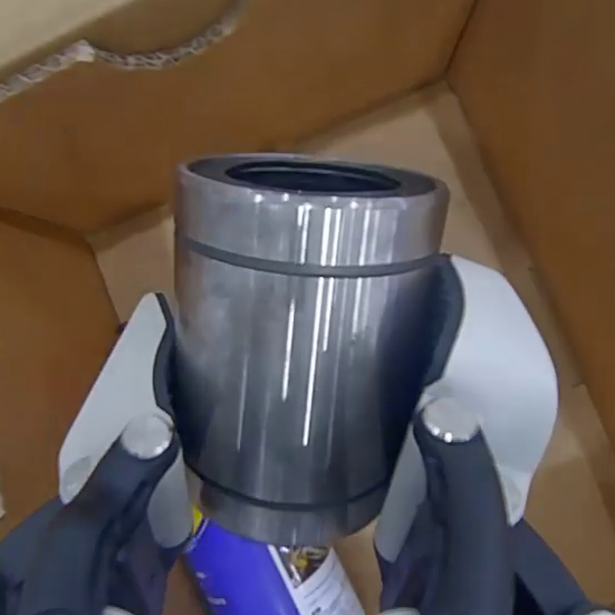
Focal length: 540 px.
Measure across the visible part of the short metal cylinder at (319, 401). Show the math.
Physical size ≈ 7.7 cm
Opposite edges: (319, 160), (319, 545)
Size in the image = 545 - 160 = 385 px
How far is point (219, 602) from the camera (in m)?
0.231
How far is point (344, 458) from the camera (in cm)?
9.6
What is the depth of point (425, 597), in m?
0.067
